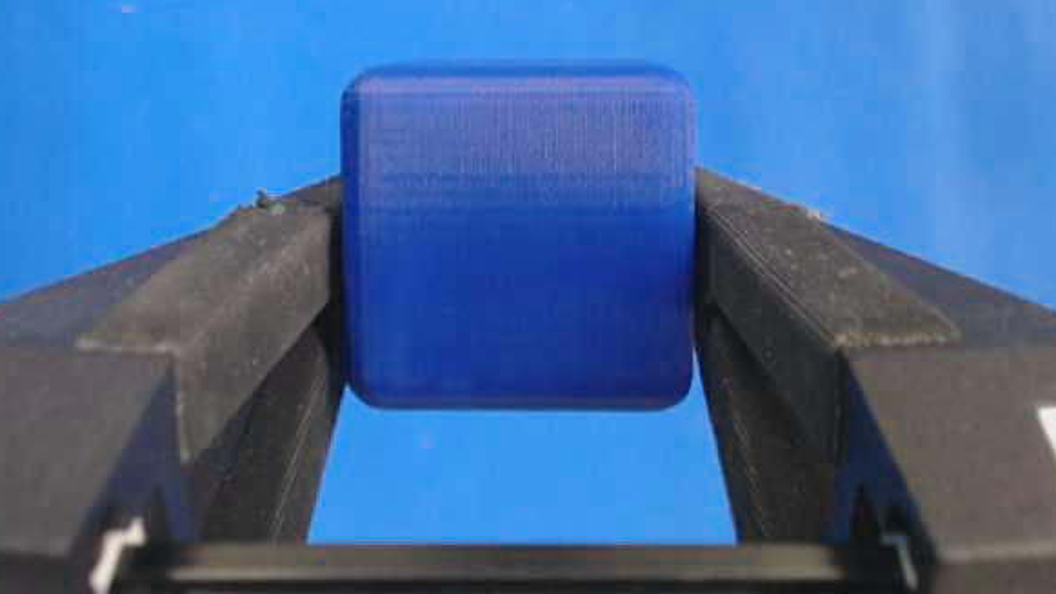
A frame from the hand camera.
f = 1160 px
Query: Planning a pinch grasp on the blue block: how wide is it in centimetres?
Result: 4.2
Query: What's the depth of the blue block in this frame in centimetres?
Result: 13.7
